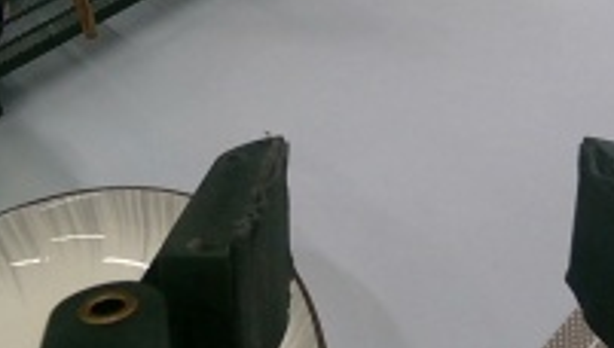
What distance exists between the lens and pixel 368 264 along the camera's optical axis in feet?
0.861

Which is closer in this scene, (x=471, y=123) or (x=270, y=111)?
(x=471, y=123)

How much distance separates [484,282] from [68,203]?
16.0 cm

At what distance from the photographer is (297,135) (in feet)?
1.058

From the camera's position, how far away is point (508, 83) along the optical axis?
0.320 meters

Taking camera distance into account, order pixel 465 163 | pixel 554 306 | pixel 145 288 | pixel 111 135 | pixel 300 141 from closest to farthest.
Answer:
pixel 145 288, pixel 554 306, pixel 465 163, pixel 300 141, pixel 111 135

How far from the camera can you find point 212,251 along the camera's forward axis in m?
0.073

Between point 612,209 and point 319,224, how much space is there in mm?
200

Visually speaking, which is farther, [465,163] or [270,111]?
[270,111]

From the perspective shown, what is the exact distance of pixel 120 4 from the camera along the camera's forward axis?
0.382 m

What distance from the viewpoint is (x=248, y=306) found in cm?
7.8

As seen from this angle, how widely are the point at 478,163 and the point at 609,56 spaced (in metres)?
0.100

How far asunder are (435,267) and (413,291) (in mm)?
14

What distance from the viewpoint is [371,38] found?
1.206 ft

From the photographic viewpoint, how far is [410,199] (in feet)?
0.922

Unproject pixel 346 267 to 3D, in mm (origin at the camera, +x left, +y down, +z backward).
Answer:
(-16, 37, -264)

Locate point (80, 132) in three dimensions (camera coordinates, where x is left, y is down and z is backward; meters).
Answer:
(0.115, -0.022, -0.354)
